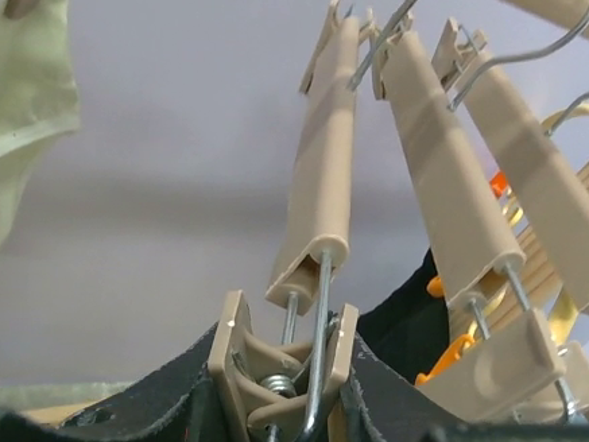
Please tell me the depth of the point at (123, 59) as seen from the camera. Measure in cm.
36
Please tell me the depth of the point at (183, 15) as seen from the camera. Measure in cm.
35
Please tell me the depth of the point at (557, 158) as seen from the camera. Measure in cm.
25
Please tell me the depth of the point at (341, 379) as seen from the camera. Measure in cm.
9
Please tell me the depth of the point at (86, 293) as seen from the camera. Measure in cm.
51
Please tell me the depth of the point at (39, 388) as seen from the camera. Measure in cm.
58
